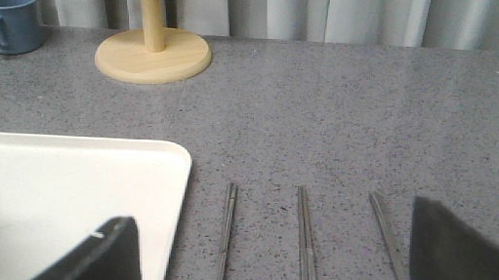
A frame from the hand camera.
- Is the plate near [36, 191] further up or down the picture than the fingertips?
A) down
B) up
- B
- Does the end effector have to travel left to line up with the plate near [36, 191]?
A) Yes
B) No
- A
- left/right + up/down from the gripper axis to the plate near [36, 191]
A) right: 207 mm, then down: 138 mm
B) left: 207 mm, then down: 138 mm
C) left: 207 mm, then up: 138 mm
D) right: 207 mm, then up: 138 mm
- B
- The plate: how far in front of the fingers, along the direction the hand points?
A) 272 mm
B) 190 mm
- A
